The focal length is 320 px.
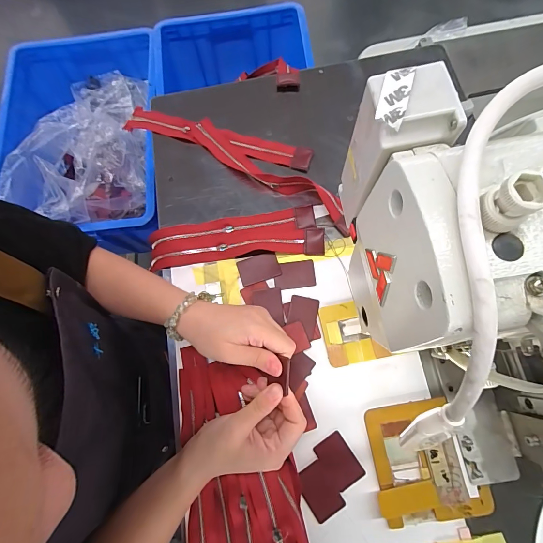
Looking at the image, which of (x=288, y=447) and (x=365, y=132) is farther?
(x=288, y=447)

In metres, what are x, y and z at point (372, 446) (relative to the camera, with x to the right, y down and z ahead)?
(0.110, 0.191, 0.353)

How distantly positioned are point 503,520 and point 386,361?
18.7 cm

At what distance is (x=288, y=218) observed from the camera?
429 millimetres

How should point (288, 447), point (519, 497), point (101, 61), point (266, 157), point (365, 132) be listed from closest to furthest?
point (365, 132) → point (288, 447) → point (519, 497) → point (266, 157) → point (101, 61)

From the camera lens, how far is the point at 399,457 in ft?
1.151

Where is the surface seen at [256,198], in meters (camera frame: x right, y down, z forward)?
(-0.021, -0.102, 0.451)

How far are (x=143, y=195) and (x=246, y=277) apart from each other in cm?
47.8

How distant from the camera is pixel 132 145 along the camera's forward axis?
788 mm

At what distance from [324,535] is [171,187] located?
0.459 m

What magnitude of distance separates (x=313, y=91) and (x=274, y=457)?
1.598 ft

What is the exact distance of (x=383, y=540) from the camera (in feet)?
1.088

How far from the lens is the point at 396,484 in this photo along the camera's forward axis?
0.341 m

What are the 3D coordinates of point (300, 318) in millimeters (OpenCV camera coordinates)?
(35, 58, 393)

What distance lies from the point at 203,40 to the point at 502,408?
3.197 ft

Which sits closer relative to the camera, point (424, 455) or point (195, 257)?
point (424, 455)

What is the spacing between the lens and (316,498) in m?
0.346

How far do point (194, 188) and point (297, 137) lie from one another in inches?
6.59

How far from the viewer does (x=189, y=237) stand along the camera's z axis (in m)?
0.431

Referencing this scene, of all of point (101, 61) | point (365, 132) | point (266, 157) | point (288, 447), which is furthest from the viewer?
point (101, 61)

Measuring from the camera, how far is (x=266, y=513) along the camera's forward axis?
1.089ft

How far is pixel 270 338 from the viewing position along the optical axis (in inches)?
11.74
